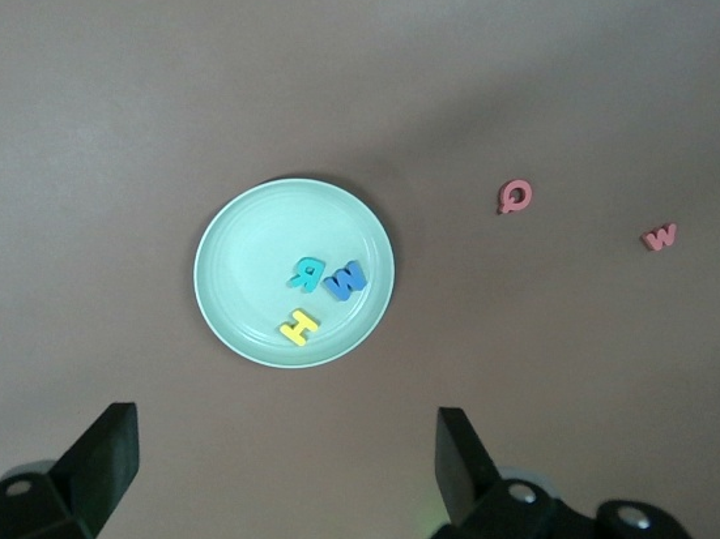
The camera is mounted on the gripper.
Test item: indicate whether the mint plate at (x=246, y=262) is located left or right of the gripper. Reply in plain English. In the photo, the mint plate at (x=246, y=262) is found to the left of the gripper.
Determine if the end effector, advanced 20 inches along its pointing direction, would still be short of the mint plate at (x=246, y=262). no
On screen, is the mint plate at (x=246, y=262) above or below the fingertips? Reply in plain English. The mint plate at (x=246, y=262) appears above the fingertips in the image.
